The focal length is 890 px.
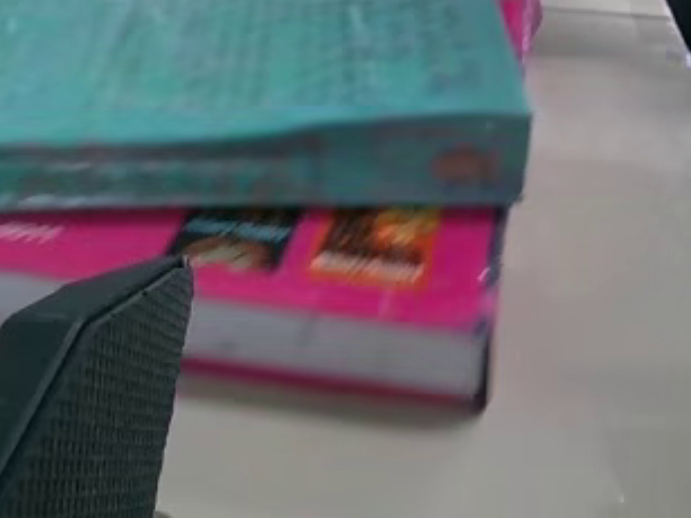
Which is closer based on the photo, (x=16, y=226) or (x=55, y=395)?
(x=55, y=395)

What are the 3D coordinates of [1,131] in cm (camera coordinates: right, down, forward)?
(-9.2, -3.5, 24.5)

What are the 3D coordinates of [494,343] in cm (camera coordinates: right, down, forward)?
(4.2, 2.4, 25.0)

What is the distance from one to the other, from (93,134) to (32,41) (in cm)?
6.3

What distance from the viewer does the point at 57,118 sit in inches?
9.83

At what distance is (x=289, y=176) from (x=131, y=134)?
0.143 ft

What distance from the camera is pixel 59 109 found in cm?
25.3

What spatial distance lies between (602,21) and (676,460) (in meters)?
0.26

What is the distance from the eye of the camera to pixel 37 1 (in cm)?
30.9

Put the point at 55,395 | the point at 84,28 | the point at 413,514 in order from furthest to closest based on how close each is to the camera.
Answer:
the point at 84,28, the point at 413,514, the point at 55,395

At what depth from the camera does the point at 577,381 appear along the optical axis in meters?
0.24

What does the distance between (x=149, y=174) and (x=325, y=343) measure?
0.07 m

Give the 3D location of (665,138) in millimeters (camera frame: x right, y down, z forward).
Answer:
(124, -47, 335)

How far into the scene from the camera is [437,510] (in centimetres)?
20.9

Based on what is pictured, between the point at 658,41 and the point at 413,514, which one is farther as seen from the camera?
the point at 658,41

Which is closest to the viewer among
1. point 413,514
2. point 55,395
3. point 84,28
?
point 55,395

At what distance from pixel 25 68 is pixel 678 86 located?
25.5cm

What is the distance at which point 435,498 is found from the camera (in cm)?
21.1

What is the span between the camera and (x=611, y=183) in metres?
0.31

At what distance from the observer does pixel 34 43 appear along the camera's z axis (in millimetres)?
283

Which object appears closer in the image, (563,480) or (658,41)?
(563,480)

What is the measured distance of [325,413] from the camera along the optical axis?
0.23m

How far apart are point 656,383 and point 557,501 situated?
0.165ft
